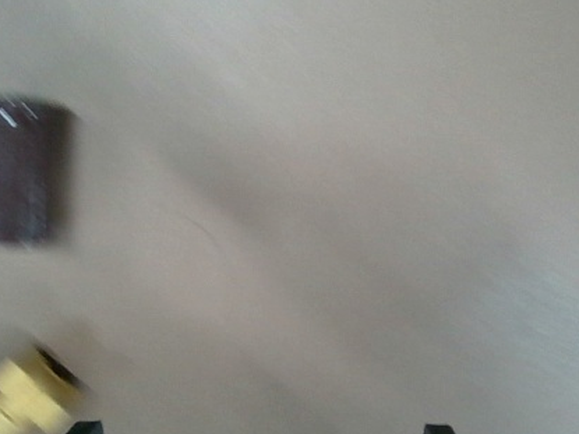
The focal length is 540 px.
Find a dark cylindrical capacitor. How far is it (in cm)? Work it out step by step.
Pixel: (24, 131)
Edge pixels: (14, 243), (25, 98)
Size in the image = sqrt((25 - 14)^2 + (243 - 98)^2) = 145 px
Actual size: about 6.1 cm
Distance = focal length * actual size / size in the image = 540 * 6.1 / 145 = 22.7 cm
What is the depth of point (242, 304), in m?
0.26
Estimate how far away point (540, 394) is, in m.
0.27
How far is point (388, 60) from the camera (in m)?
0.23
